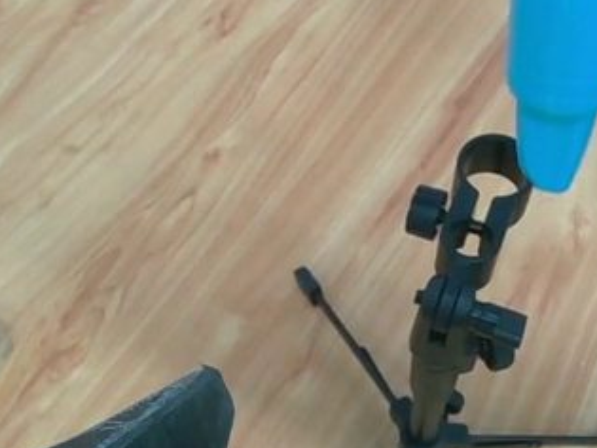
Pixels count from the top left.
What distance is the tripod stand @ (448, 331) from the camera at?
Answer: 259 millimetres
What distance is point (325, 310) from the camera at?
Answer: 462 millimetres
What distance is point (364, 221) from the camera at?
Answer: 494 millimetres
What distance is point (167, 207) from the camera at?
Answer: 508 millimetres
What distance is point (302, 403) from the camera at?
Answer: 439 millimetres
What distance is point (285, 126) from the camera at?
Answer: 533 millimetres
